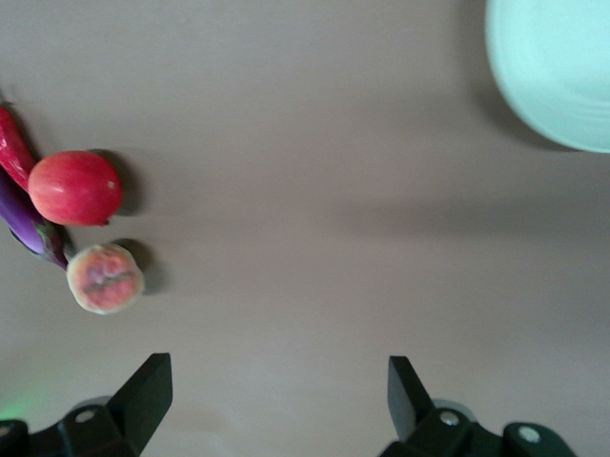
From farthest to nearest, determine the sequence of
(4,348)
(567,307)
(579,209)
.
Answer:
(4,348) → (567,307) → (579,209)

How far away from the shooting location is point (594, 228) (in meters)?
0.340

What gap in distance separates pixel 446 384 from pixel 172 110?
445 millimetres

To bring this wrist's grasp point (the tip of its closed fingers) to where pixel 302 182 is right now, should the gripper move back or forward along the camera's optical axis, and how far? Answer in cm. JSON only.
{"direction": "forward", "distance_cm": 20.5}

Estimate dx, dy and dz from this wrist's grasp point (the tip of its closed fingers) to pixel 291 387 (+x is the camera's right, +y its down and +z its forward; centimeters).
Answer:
(-1.2, 15.7, 34.4)

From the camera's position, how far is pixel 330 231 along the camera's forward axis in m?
0.389

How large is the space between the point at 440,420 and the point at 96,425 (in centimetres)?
9.7

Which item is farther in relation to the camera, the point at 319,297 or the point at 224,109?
the point at 319,297

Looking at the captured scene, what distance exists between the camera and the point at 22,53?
35.9 cm

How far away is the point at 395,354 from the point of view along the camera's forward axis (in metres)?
0.448

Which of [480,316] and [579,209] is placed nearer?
[579,209]

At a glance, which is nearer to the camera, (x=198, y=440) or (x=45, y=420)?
(x=198, y=440)

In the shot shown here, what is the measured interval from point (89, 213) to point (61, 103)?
0.399ft

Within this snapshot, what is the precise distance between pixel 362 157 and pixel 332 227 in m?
0.080

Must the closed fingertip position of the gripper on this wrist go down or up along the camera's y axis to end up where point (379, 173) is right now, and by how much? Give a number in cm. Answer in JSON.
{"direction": "up", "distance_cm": 11.3}

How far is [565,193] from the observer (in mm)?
330

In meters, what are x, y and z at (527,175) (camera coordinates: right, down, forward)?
(0.198, -0.049, 0.329)

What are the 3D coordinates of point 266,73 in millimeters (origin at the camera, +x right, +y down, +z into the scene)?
(-37, -140, 328)

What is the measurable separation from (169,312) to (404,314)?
0.985 feet

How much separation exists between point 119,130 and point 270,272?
0.219 meters

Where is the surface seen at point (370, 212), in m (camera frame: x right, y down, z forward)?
(0.063, -0.017, 0.371)

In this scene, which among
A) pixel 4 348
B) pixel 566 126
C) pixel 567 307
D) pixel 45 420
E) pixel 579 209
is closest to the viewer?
pixel 566 126

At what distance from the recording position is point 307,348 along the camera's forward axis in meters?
0.470

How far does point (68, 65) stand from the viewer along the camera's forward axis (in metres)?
0.356

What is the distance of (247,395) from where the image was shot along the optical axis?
532mm

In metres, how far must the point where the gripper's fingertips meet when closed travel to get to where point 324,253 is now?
0.242

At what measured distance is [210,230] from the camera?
1.360 feet
